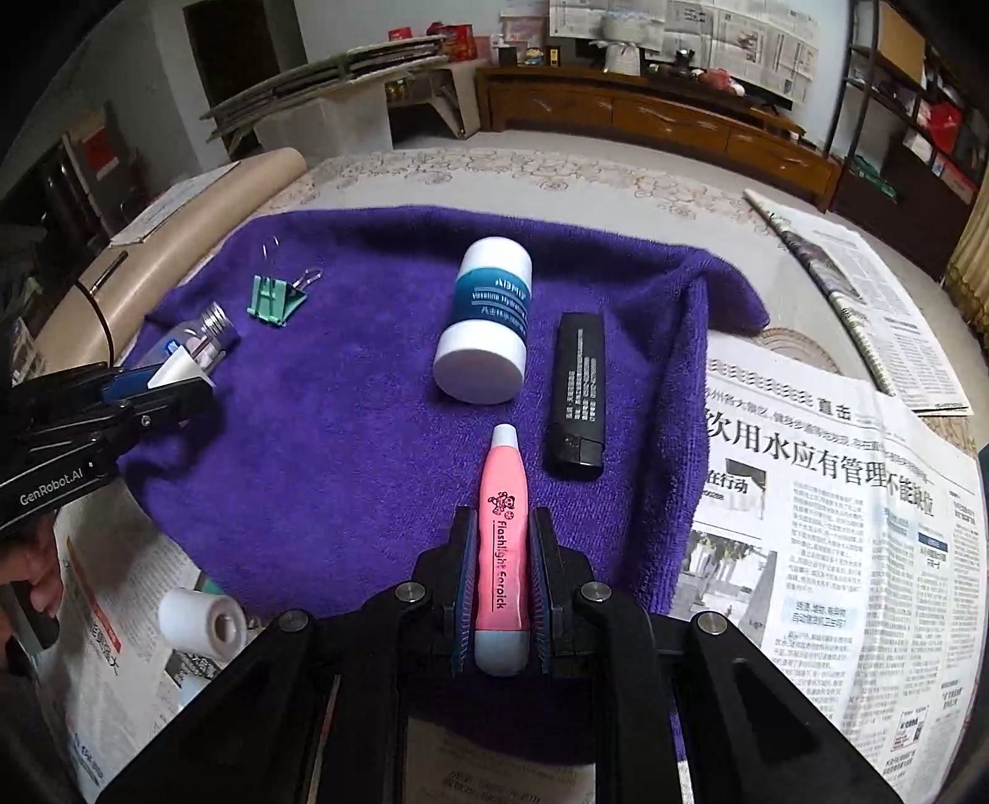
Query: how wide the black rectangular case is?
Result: 21 millimeters
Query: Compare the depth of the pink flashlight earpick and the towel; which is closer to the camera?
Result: the pink flashlight earpick
